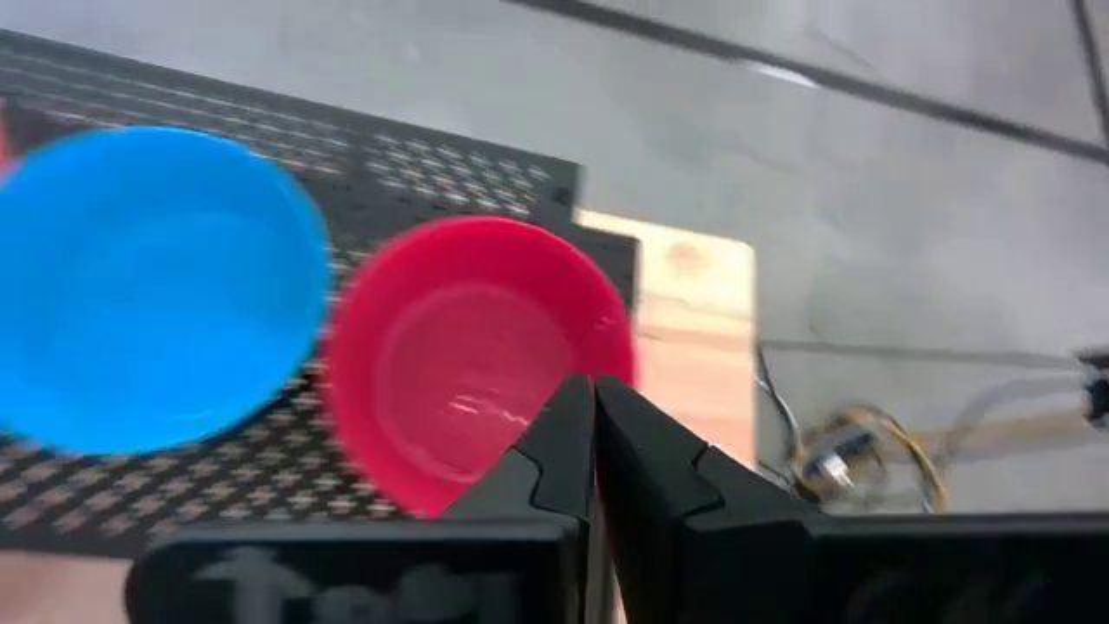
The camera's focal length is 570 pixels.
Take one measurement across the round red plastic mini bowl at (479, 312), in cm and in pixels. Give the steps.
Physical span ~ 11.8 cm
Opposite edges: (337, 432), (589, 260)
Span in the image = sqrt((589 - 337)**2 + (432 - 260)**2) = 305 px
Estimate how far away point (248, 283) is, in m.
0.24
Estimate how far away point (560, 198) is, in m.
0.30
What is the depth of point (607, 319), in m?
0.24
